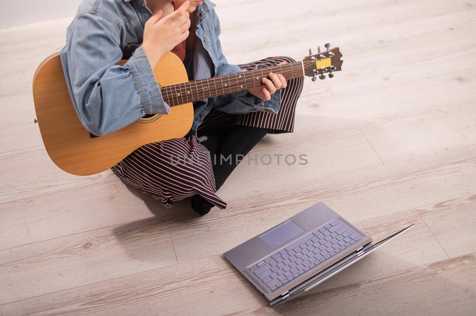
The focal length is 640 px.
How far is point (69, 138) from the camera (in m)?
1.891
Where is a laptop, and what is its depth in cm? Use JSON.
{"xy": [302, 253], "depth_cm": 196.7}
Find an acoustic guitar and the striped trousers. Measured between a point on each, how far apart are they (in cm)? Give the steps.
Acoustic guitar: at (152, 126), depth ≈ 194.6 cm
Striped trousers: at (199, 172), depth ≈ 198.3 cm
Offset across the image ≈ 20.0 cm
Depth offset = 198.3 − 194.6 = 3.7 cm
Distance = √(offset across the image² + depth offset²) = √(20.0² + 3.7²) = 20.3 cm
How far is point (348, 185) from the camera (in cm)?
222.2
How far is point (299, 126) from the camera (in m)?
2.443
